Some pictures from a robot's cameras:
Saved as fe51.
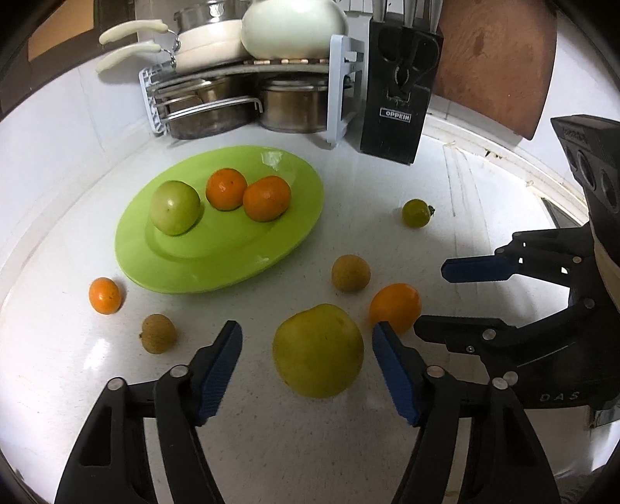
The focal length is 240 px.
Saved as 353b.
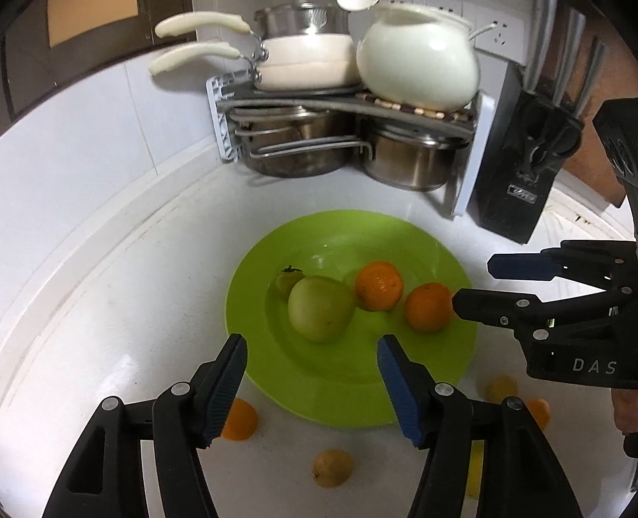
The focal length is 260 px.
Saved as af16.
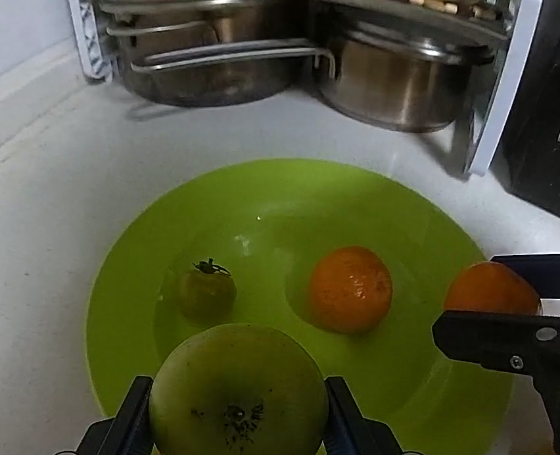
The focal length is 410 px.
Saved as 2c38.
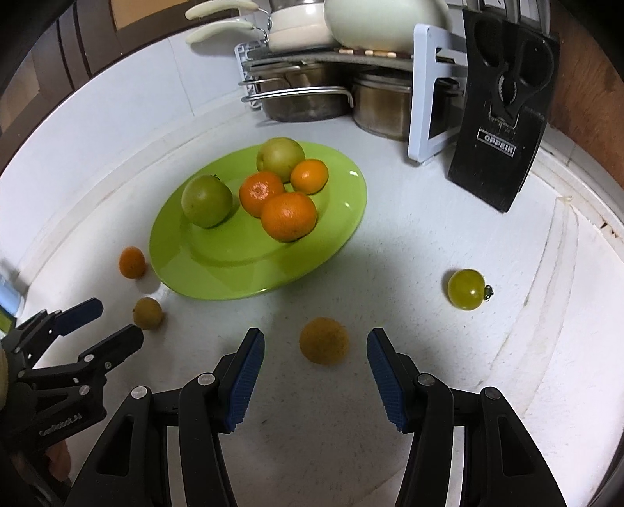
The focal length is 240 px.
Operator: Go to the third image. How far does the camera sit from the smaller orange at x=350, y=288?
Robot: Looking through the camera, the smaller orange at x=350, y=288 is about 17.5 cm away.
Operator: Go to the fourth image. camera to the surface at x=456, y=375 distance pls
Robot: Measured from the camera, the surface at x=456, y=375 is 12.2 cm away.
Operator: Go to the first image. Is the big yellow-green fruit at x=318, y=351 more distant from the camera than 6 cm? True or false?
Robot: True
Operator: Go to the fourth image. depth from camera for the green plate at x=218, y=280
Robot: Relative to the camera, the green plate at x=218, y=280 sits at a depth of 16.6 cm.
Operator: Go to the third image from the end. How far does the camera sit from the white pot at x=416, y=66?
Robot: From the look of it, the white pot at x=416, y=66 is 20.0 cm from the camera.
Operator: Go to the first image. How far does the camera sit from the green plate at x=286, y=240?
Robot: The green plate at x=286, y=240 sits 18.1 cm from the camera.
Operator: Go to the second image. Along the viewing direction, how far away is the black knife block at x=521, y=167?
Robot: The black knife block at x=521, y=167 lies at roughly 22.7 cm from the camera.
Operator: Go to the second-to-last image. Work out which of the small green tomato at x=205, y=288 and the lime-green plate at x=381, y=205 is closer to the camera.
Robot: In the depth comparison of the small green tomato at x=205, y=288 and the lime-green plate at x=381, y=205, the closer one is the small green tomato.
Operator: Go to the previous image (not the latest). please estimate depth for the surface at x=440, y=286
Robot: The surface at x=440, y=286 sits 21.4 cm from the camera.
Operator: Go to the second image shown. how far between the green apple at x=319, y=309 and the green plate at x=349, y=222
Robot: distance from the green apple at x=319, y=309 to the green plate at x=349, y=222 is roughly 13.6 cm
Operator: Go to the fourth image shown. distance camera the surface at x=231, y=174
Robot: The z-distance from the camera to the surface at x=231, y=174 is 26.5 cm.
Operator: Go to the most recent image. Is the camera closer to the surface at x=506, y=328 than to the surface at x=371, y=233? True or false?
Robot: True
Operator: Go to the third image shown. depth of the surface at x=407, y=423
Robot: The distance from the camera to the surface at x=407, y=423 is 15.9 cm.
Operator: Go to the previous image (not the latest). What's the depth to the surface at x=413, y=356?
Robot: The camera is separated from the surface at x=413, y=356 by 18.7 cm.
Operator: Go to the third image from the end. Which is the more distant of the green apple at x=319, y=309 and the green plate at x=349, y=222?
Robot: Of the green apple at x=319, y=309 and the green plate at x=349, y=222, the one with the larger depth is the green plate.
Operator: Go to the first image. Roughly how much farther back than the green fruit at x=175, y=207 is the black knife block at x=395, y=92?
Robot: With the green fruit at x=175, y=207 set to zero depth, the black knife block at x=395, y=92 sits at 5.7 cm.
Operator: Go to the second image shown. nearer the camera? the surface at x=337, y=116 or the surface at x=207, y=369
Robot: Weighing the surface at x=337, y=116 against the surface at x=207, y=369 for camera distance, the nearer is the surface at x=207, y=369.
